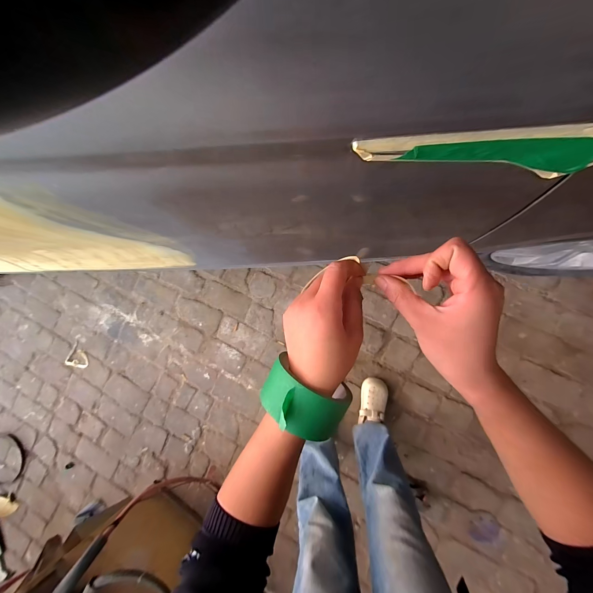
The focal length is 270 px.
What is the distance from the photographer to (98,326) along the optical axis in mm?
1398

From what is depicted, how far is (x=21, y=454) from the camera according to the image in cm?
142.4

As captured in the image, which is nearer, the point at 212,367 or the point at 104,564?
the point at 104,564

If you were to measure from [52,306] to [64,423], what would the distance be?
0.63 meters

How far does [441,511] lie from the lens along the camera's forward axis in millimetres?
1096

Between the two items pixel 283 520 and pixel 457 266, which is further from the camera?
pixel 283 520

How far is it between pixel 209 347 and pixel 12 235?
0.88m

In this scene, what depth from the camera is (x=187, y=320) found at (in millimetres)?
1305

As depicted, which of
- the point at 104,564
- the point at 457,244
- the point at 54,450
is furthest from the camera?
the point at 54,450

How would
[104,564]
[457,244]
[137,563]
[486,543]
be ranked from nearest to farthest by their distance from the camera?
[457,244], [104,564], [137,563], [486,543]

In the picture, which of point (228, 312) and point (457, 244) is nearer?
point (457, 244)

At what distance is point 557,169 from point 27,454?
7.271ft

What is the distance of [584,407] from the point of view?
1.04m

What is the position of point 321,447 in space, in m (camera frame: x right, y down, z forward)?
(0.095, 0.578, 1.033)

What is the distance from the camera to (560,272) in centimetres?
97.8

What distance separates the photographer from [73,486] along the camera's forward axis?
136.1 cm

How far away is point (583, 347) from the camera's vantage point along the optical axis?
3.434ft

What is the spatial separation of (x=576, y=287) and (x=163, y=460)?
1.99 m

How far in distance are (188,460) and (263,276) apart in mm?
928

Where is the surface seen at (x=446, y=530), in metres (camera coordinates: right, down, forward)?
(0.606, 0.944, 1.090)

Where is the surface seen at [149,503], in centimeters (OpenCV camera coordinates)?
(-55.8, 78.7, 102.7)

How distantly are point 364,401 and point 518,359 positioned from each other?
60.4 centimetres

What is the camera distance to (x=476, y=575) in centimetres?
106.6
